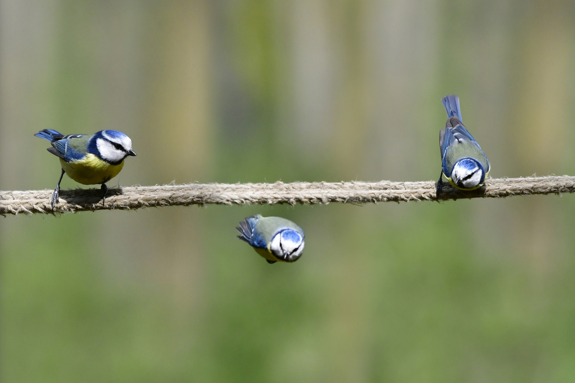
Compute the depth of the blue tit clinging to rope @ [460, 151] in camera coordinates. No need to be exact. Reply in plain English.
The distance between the lens and the blue tit clinging to rope @ [460, 151] is 63 centimetres.
